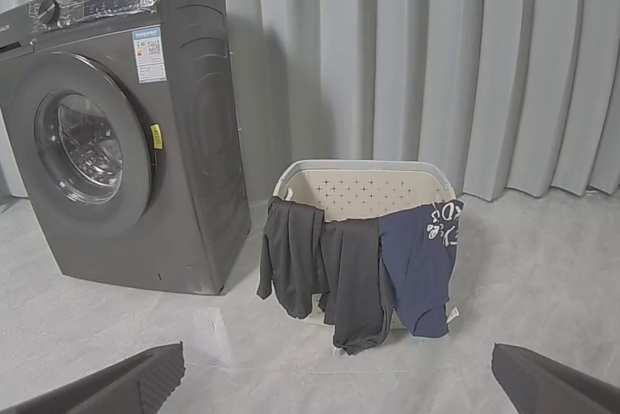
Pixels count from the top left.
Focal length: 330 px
Query: Tell me if the blue garment at <417, 237> would slide into a 190 mm opening without touching the sides.
(1) No
(2) Yes
Result: 2
Query: Estimate depth: the blue garment at <417, 237>.
(1) 307 mm
(2) 2297 mm
(3) 1175 mm
(4) 601 mm
Result: 4
